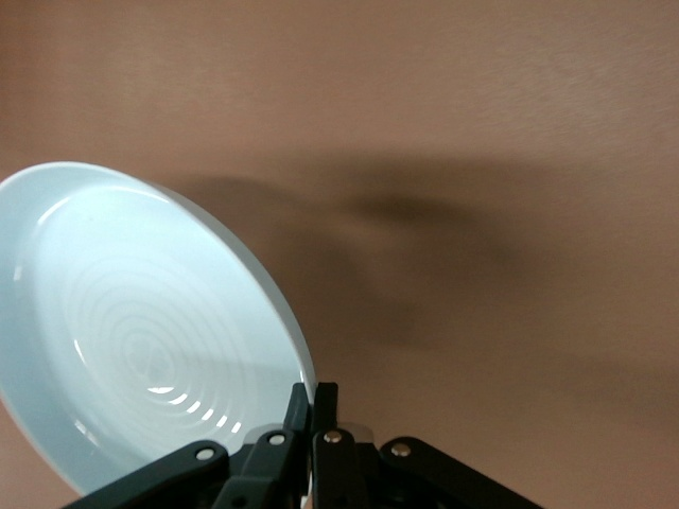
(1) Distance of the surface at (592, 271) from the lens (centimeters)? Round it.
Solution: Its depth is about 20 centimeters.
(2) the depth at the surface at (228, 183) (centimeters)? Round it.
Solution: Maybe 26 centimeters.
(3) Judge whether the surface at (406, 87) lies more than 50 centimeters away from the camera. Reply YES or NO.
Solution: NO
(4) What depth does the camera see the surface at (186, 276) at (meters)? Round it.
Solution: That's 0.18 meters.
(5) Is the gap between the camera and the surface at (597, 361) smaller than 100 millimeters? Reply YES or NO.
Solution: NO
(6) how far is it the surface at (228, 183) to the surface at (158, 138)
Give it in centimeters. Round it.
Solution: I get 6 centimeters.
